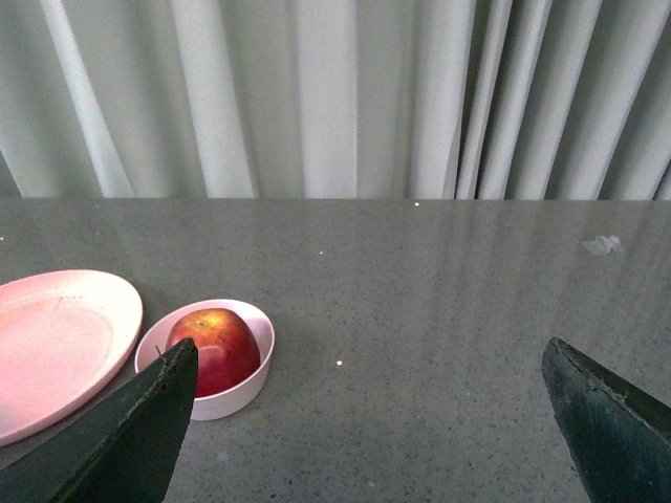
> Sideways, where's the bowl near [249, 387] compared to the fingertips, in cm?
left: 8
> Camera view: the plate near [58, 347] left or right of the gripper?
left
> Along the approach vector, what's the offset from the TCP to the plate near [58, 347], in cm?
24
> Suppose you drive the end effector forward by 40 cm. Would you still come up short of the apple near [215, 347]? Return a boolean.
false
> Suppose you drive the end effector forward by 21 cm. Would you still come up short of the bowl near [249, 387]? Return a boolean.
false
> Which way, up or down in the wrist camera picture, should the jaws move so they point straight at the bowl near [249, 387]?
down
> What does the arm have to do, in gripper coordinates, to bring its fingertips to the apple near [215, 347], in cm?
left: 11, then down: 16, then forward: 18
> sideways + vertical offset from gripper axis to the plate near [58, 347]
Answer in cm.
left: 29, then down: 22
